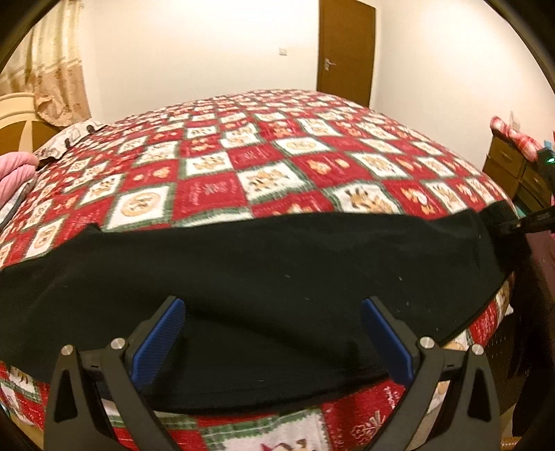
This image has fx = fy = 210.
Question: Range to the black pants at (264, 274) (inches)? Don't guess: give "absent" if it isn't shown.
Answer: about 6.0 in

